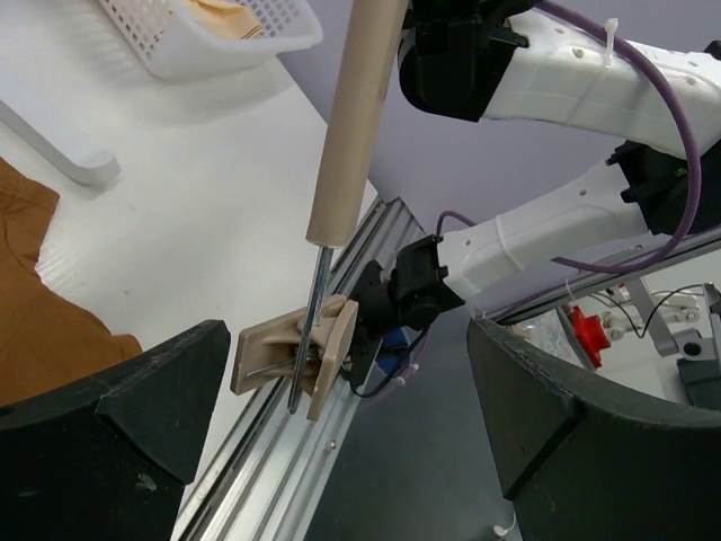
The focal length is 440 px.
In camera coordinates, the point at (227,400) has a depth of 15 inches.
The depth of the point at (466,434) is 27 inches.
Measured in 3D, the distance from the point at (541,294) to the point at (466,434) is 11 inches.
